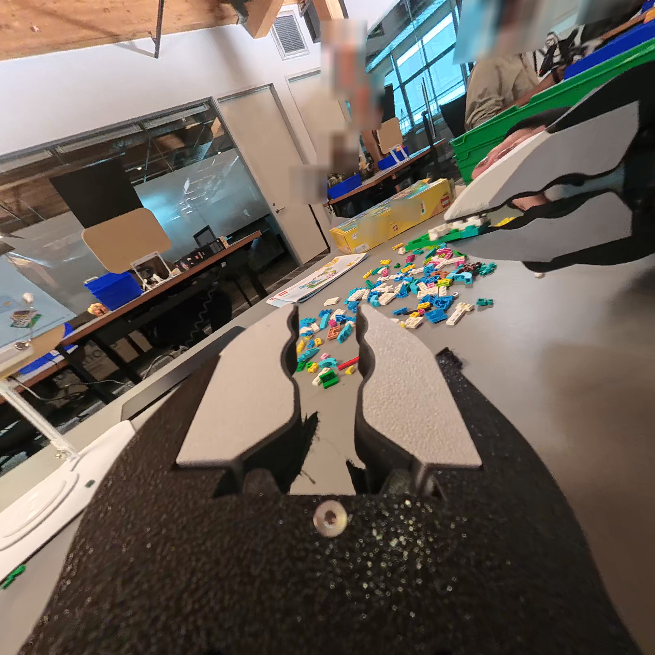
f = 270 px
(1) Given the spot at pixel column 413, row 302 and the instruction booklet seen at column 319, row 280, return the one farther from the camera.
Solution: instruction booklet seen at column 319, row 280
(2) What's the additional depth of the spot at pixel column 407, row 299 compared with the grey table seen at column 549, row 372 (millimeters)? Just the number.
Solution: 174
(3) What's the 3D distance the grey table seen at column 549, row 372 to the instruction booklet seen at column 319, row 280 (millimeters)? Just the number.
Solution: 476
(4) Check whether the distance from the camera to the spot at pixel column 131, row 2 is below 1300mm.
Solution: No.
